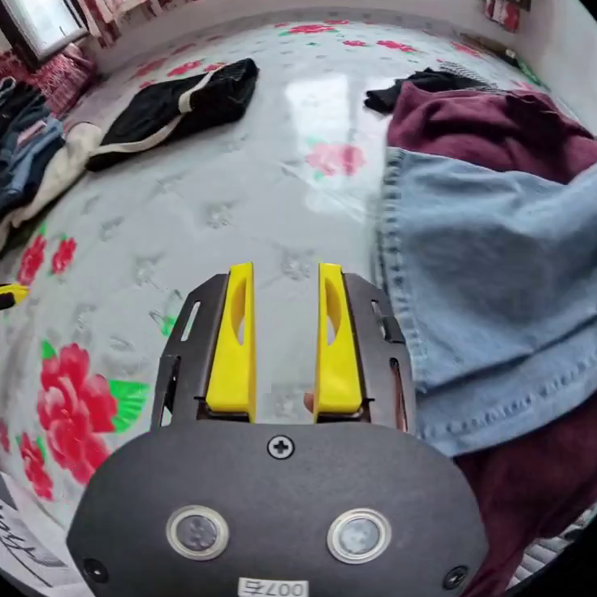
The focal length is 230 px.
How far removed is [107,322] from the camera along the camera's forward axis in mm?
275

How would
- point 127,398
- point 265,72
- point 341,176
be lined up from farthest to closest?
point 265,72 → point 341,176 → point 127,398

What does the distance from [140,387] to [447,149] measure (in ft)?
1.922

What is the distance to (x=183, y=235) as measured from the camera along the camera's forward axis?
31.5 centimetres

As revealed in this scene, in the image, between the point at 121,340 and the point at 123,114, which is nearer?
the point at 121,340

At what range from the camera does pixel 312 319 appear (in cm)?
26.9

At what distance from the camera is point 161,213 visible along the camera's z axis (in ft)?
1.092

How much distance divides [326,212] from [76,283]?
0.478 metres

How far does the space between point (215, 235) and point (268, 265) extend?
9.8 cm

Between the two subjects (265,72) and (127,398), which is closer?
(127,398)

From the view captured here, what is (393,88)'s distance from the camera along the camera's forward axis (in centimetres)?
37.1

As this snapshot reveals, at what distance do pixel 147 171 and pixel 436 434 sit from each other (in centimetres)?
67.4

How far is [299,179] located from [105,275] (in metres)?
0.375

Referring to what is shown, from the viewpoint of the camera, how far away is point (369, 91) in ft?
1.206

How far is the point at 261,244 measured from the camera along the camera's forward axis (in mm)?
301

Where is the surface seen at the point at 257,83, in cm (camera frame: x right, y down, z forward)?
(-9.9, -59.6, 44.7)

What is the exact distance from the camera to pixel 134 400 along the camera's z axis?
0.235m

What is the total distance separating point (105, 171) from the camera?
1.316 feet

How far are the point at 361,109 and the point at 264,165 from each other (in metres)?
0.269

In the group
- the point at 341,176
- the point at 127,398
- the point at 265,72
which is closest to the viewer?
the point at 127,398

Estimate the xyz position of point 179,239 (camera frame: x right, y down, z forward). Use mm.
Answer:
(-185, -90, 313)

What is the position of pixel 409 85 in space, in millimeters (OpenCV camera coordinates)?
(277, -467, 342)

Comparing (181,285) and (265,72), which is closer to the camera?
(181,285)
